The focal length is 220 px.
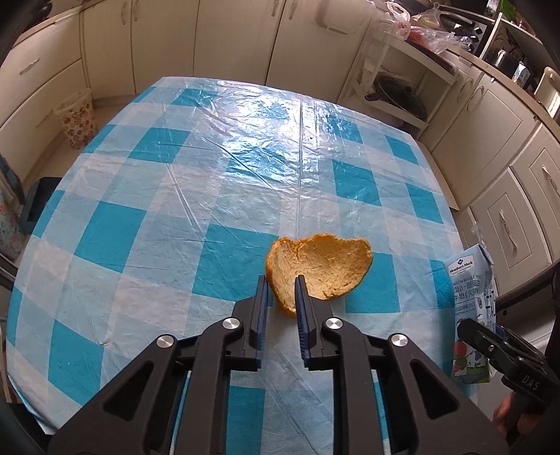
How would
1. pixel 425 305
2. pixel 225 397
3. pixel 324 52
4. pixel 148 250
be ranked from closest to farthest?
1. pixel 225 397
2. pixel 148 250
3. pixel 425 305
4. pixel 324 52

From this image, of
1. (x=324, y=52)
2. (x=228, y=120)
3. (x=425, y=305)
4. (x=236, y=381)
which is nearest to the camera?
(x=236, y=381)

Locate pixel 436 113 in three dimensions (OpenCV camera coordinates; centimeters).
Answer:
(69.7, -50.3, 65.8)

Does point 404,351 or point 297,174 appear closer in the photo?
point 404,351

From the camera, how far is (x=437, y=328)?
145 millimetres

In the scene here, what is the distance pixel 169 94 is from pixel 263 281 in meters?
0.304

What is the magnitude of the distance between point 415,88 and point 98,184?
1.221 metres

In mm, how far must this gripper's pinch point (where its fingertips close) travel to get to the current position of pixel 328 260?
38

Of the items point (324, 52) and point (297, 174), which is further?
point (324, 52)

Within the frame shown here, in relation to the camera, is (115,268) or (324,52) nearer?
(115,268)

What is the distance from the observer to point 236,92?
0.274m

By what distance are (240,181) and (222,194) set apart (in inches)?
0.83

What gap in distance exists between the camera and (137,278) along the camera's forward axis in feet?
0.400

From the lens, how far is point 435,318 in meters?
0.151

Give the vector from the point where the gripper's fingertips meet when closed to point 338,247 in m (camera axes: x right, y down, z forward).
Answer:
(0.041, -0.021, 0.013)

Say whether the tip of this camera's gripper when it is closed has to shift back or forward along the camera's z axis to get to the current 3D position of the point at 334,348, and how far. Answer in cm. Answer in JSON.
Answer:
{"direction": "back", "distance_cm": 6.2}

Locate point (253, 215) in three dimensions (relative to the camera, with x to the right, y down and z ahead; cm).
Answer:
(-2.0, -0.9, 17.1)

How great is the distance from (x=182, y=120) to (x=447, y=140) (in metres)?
0.924

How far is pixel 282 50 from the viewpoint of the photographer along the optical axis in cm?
70.5

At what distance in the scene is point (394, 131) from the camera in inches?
12.73

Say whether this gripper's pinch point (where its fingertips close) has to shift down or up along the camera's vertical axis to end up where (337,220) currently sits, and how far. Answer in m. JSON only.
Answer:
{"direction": "up", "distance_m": 0.041}

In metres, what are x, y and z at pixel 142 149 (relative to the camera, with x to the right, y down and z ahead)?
(-0.141, -0.080, 0.182)

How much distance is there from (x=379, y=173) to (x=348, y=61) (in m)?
0.847

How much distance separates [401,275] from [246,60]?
3.334 ft

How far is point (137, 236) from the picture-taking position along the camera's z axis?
0.137m

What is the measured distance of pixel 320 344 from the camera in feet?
0.229

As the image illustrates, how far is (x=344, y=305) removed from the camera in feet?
0.479
